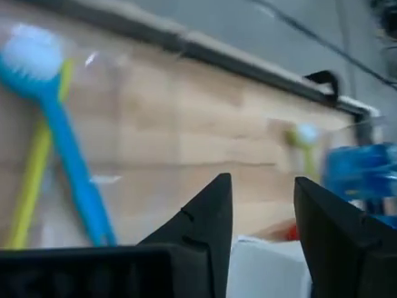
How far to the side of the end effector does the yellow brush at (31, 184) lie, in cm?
left: 17.3
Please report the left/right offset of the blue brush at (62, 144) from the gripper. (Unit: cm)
left: 16.0
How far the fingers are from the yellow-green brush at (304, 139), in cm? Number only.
38.5
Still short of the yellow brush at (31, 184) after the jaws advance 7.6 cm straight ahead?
yes
